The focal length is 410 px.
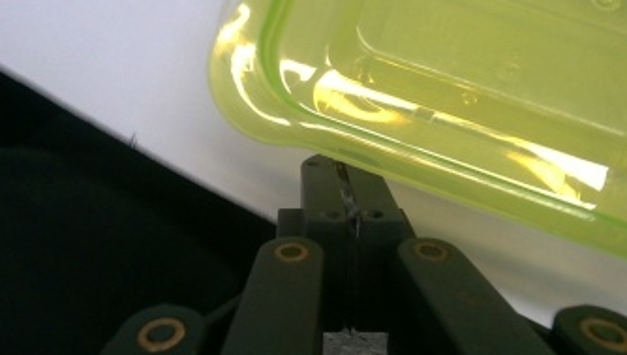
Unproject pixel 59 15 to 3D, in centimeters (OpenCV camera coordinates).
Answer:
(-9.3, -5.9, 14.4)

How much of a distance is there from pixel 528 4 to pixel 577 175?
61mm

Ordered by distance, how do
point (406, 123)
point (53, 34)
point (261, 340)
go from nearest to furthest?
point (261, 340) < point (406, 123) < point (53, 34)

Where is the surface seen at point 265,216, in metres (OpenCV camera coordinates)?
(-0.017, 0.013, 0.141)

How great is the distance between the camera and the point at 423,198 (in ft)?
0.417

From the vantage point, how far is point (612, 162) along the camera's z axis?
137mm

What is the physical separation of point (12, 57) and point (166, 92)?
0.059 metres

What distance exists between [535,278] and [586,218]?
0.025 m

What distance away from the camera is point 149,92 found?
142 mm

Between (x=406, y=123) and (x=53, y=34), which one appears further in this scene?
(x=53, y=34)

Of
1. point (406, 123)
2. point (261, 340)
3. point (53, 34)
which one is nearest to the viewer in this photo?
point (261, 340)

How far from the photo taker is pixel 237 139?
5.51 inches

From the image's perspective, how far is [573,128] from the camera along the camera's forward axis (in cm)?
13.7

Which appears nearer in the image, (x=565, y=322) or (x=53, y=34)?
(x=565, y=322)

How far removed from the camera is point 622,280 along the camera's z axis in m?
0.135

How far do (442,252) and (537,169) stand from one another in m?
0.083

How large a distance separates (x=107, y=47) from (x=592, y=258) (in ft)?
0.591

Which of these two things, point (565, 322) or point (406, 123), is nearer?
point (565, 322)

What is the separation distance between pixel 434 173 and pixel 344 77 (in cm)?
4.0

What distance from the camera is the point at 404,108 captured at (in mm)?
124

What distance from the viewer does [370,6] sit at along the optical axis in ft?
0.460

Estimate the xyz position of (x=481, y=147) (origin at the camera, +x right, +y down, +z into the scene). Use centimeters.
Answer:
(5.6, -1.0, 13.6)

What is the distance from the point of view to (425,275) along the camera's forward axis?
6.7cm
